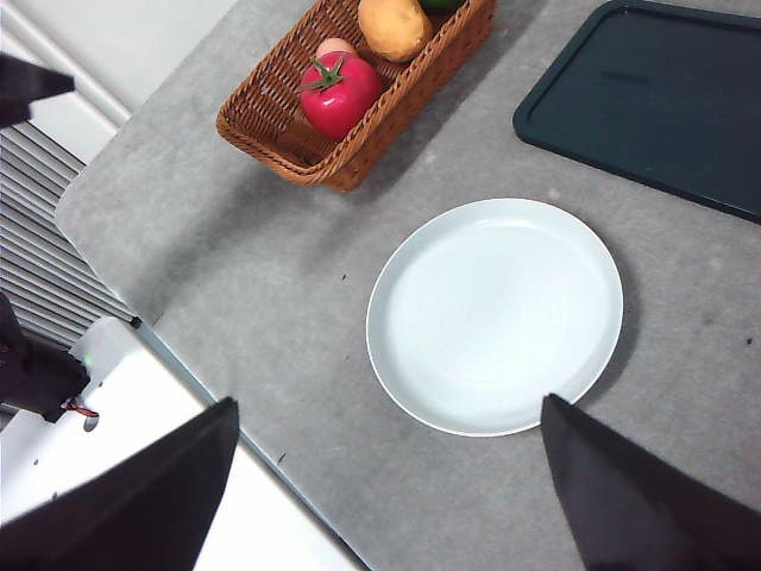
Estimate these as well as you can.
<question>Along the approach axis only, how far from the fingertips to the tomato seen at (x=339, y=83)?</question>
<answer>That'd be 0.414 m.</answer>
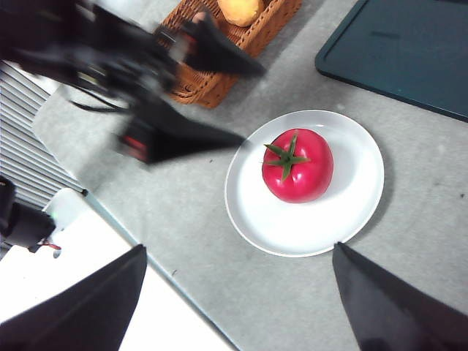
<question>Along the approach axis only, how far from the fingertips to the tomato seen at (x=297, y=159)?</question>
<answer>That'd be 0.222 m.</answer>
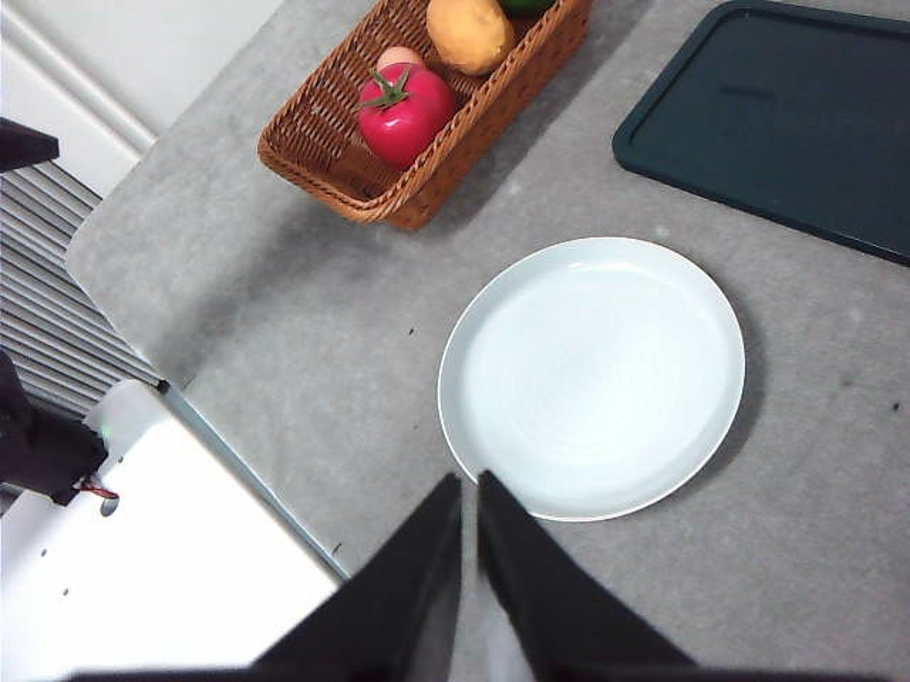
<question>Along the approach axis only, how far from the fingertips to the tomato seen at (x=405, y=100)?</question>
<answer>That'd be 0.414 m.</answer>
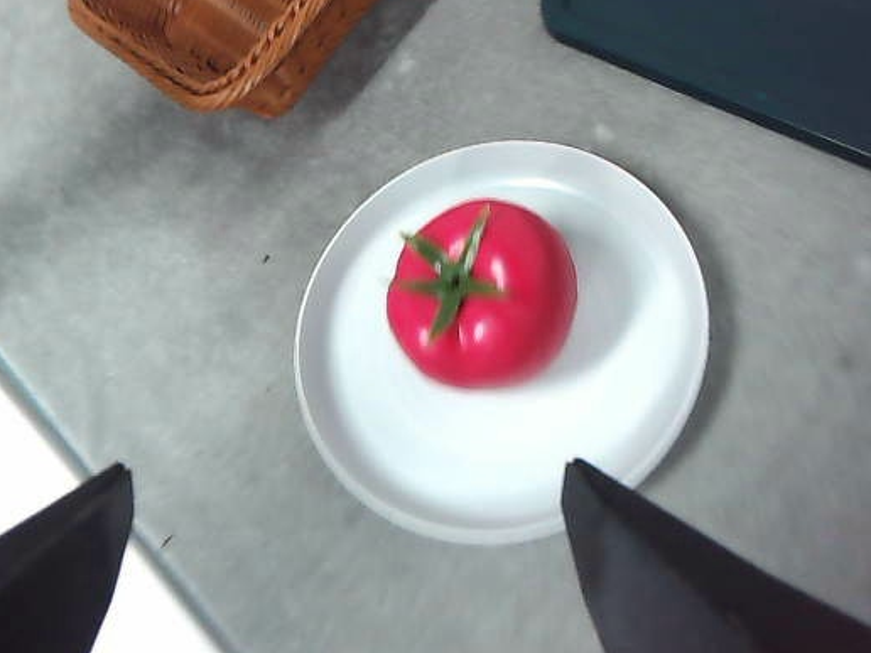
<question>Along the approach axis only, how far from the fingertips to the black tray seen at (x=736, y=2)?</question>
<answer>That'd be 0.283 m.</answer>
